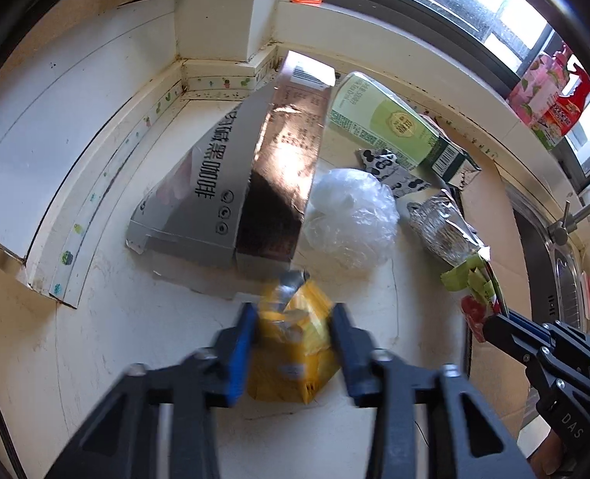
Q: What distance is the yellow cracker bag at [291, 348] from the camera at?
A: About 9.0 cm
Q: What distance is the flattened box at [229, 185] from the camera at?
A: About 12.1 cm
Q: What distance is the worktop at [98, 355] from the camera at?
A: About 10.3 cm
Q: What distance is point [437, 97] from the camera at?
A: About 28.6 cm
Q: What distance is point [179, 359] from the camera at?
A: About 11.8 cm
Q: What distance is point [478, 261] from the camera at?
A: About 12.2 cm
